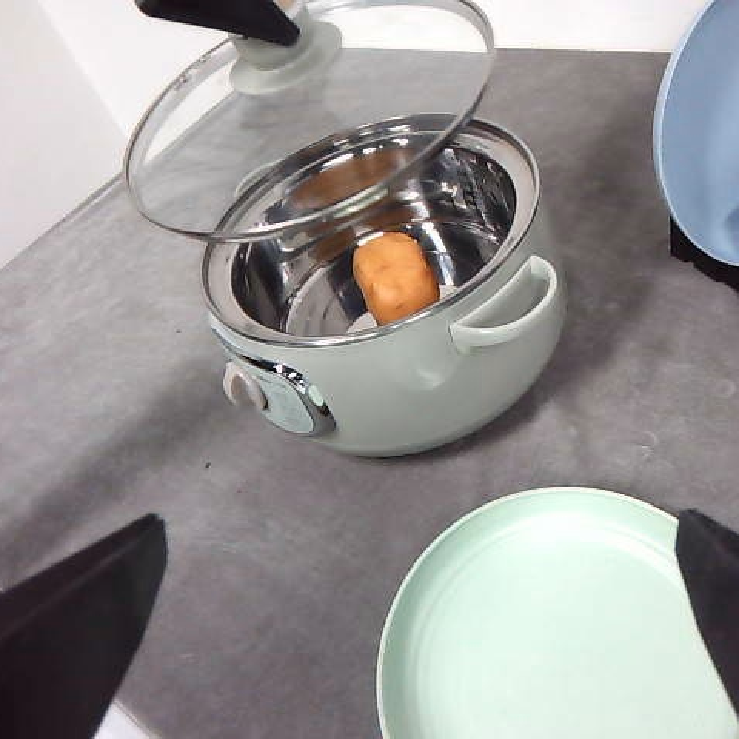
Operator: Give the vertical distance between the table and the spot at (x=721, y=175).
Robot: Its height is 2.9 inches.
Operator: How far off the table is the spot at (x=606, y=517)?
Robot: It's 0.7 inches up.
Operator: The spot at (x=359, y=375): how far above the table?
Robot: Its height is 4.2 inches.
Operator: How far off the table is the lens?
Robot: The camera is at 15.6 inches.
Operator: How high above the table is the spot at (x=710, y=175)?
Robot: It's 3.1 inches up.
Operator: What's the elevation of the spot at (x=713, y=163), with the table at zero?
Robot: It's 3.3 inches up.
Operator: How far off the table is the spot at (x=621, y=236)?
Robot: It's 0.0 inches up.
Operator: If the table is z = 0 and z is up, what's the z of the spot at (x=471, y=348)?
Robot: Its height is 4.0 inches.
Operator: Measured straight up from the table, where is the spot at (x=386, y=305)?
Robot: Its height is 3.3 inches.
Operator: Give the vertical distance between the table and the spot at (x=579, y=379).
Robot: It's 0.0 inches up.
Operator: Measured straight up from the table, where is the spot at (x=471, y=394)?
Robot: It's 2.5 inches up.
